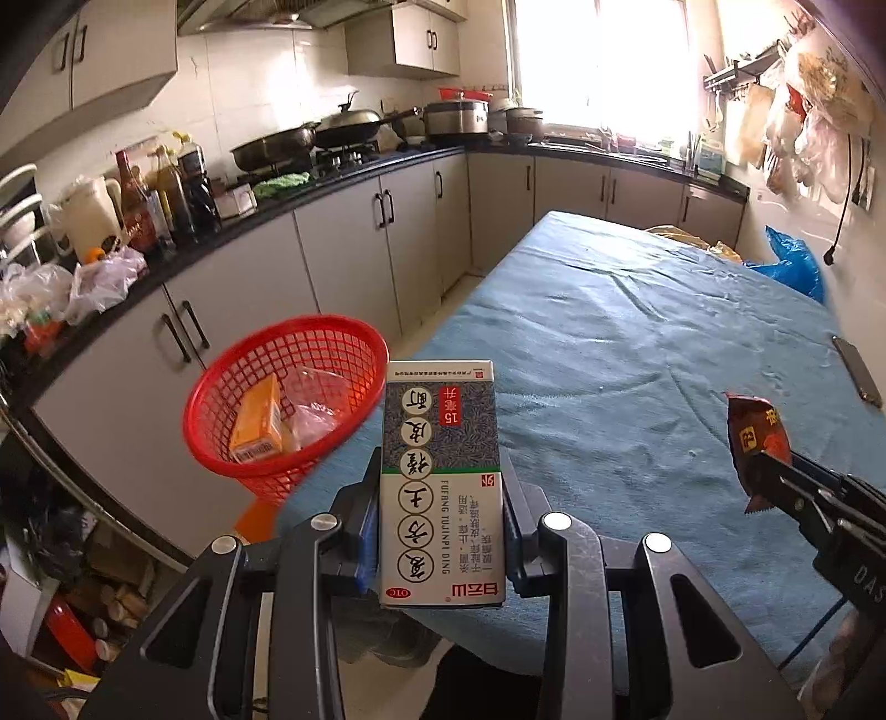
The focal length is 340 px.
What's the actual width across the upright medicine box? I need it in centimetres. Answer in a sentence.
It measures about 3.4cm.
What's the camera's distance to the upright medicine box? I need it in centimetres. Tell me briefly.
Estimated at 9.1cm.
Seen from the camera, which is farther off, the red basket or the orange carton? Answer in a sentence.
The red basket is the farther one.
